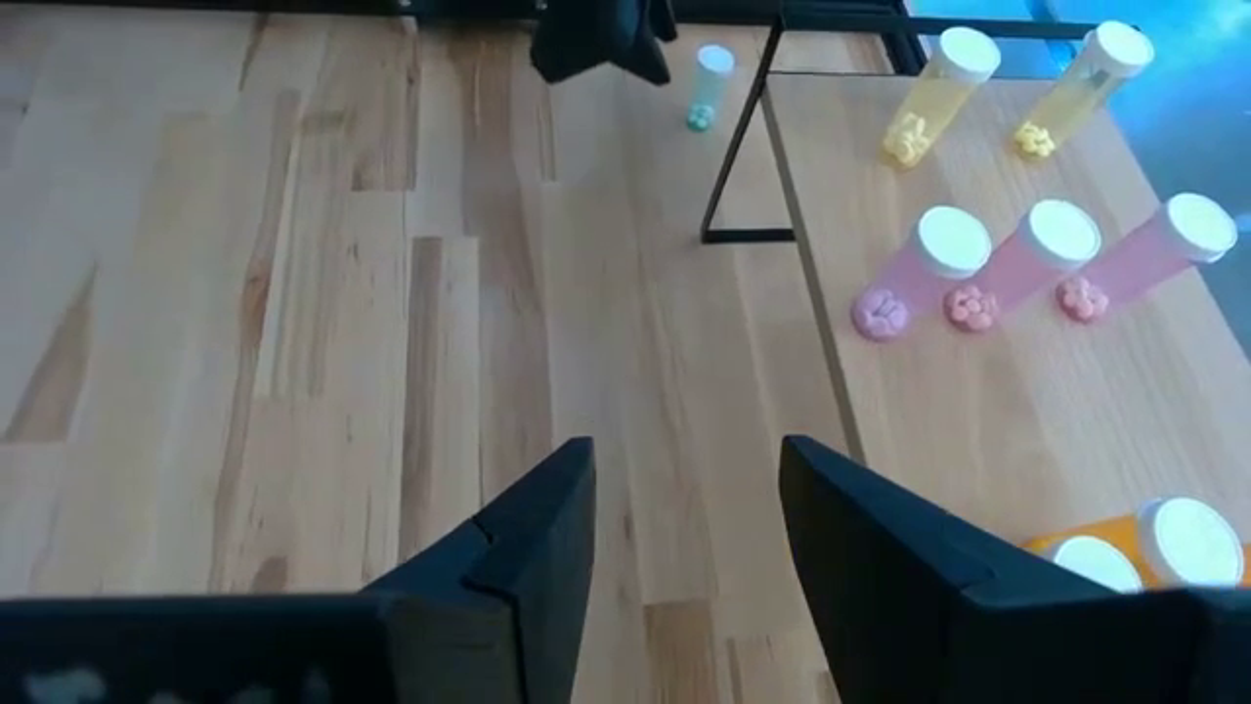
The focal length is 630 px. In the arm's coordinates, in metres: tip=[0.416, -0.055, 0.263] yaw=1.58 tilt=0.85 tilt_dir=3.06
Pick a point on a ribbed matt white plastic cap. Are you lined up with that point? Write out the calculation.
Ribbed matt white plastic cap: pixel (966, 51)
Where the gripper would land, going straight down: (604, 614)
Error right in the image ≈ 0.131 m
Error up in the image ≈ 0.199 m
Image right, in the arm's axes = (cos(yaw), sin(yaw)) = (cos(1.58), sin(1.58)) = (-0.009, 1.000)
Image up, in the arm's axes = (-sin(yaw), cos(yaw)) = (-1.000, -0.009)
Move = error right × image right + error up × image up = 0.131 × (-0.009, 1.000) + 0.199 × (-1.000, -0.009) = (-0.200, 0.129) m
Goal = tip + move = (0.416, -0.055) + (-0.200, 0.129) = (0.216, 0.074) m
Distance to move = √((-0.200)² + 0.129²) = 0.238 m
Lined up (within 0.02 m)? 0.238 ≥ 0.02, so no
